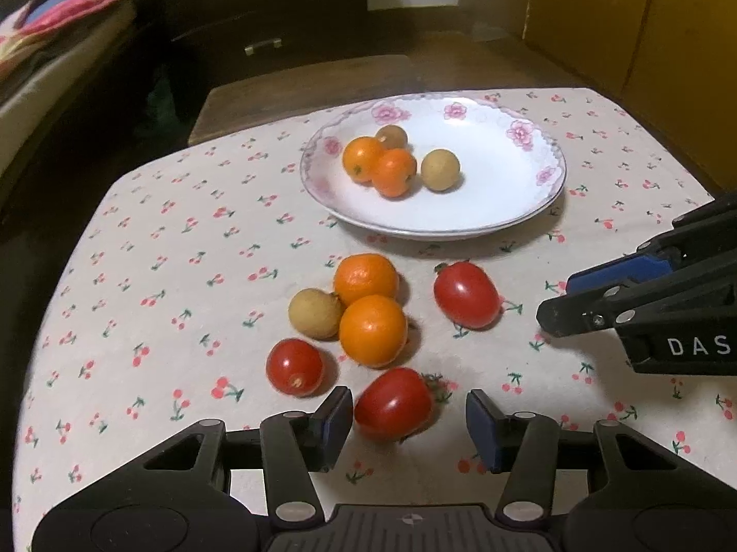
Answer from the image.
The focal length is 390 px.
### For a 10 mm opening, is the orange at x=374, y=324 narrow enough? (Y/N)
N

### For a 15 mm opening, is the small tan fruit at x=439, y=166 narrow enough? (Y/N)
N

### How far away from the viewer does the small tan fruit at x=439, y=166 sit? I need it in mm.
249

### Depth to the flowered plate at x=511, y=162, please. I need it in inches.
11.0

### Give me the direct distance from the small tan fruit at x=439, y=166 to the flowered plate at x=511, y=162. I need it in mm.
68

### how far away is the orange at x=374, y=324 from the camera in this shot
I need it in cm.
17.4

